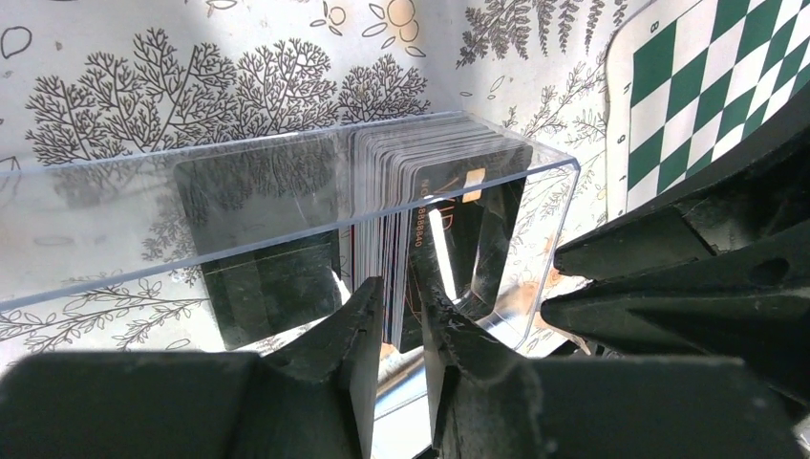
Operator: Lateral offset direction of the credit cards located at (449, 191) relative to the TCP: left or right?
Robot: right
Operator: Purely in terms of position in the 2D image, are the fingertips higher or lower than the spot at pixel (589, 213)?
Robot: lower
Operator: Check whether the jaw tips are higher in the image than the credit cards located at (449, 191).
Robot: no
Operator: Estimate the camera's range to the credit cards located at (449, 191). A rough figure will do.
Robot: ~5 in
